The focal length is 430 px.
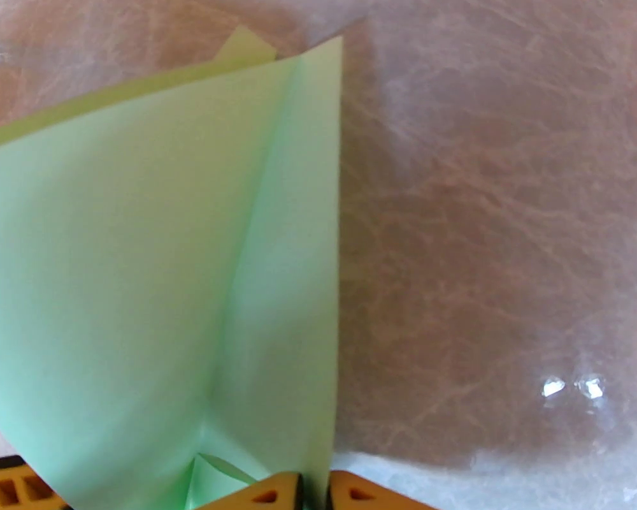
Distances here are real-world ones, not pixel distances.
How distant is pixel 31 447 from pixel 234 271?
2.48 inches

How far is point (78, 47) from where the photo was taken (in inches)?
3.92

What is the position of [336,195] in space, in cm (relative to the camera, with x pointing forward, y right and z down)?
(8.7, 0.4, -1.2)

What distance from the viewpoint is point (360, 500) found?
0.243 ft

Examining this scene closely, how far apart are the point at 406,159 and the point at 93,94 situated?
0.086 meters

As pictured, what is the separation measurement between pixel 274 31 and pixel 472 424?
3.92 inches

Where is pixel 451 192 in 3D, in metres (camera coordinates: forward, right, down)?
(0.081, 0.026, -0.012)

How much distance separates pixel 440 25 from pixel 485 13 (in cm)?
1.0

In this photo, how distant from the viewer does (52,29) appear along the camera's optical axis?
0.101 meters

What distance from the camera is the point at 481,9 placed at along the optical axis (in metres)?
0.070

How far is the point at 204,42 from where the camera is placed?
0.291 feet

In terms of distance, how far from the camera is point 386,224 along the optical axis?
3.39 inches

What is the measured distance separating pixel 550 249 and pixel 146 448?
10.7 cm

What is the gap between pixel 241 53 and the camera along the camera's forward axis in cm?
8.6

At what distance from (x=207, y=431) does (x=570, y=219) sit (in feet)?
0.352

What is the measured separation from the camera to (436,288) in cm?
8.6

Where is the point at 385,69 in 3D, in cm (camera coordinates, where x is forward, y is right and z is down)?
(7.9, 1.4, -3.7)

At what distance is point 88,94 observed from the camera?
101mm
